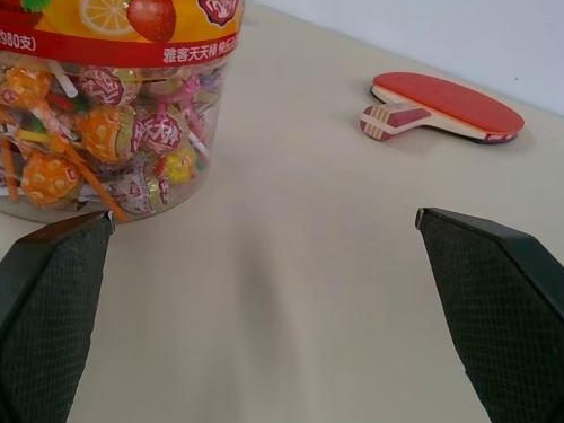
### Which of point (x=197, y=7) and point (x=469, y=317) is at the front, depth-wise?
Point (x=469, y=317)

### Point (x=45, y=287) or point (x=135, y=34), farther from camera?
Point (x=135, y=34)

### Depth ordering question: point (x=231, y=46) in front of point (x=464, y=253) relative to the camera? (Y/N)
N

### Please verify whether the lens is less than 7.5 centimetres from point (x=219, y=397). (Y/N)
N

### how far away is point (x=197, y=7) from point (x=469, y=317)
13.6 centimetres

